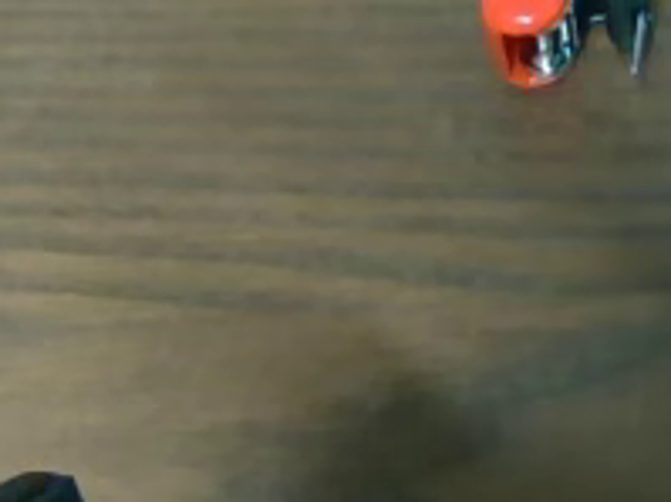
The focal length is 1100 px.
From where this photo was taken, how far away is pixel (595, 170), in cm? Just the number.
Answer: 19.0
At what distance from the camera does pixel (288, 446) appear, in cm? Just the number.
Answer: 18.8
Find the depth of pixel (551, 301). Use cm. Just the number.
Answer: 18.4
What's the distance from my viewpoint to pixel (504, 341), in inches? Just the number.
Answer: 7.2
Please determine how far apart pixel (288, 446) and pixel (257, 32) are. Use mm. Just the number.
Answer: 82
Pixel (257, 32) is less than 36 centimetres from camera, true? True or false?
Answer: true
